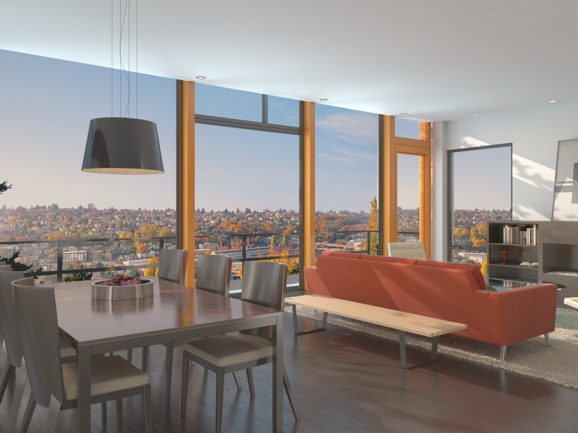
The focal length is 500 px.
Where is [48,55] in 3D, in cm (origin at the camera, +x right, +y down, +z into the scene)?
(-282, -184, 586)

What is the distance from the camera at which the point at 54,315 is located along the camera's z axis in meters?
2.30

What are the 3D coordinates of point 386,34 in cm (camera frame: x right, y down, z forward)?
(100, -184, 515)

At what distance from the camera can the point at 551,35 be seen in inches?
204

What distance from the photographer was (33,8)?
14.8 ft

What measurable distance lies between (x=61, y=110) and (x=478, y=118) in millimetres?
7323

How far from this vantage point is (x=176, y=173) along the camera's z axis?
7.10 m

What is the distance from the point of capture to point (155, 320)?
2.77 m

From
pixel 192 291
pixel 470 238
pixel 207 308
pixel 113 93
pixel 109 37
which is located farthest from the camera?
pixel 470 238

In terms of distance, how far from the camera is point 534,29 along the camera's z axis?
197 inches

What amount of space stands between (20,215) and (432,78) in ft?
18.2

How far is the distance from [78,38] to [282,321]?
4.02m

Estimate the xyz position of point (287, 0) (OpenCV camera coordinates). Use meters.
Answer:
(-0.02, -1.83, 4.33)

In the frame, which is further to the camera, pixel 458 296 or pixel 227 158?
pixel 227 158

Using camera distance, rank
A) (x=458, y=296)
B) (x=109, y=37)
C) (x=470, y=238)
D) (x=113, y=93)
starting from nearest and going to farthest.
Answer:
(x=458, y=296)
(x=109, y=37)
(x=113, y=93)
(x=470, y=238)

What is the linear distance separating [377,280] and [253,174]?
3.33 meters

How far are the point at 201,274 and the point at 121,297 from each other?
0.78 meters

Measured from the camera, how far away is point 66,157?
20.4 feet

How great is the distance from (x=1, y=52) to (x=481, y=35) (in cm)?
535

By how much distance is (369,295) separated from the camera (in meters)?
5.35

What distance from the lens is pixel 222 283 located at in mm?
3924

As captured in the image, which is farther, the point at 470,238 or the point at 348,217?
the point at 470,238

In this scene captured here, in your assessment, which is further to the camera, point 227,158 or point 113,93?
point 227,158
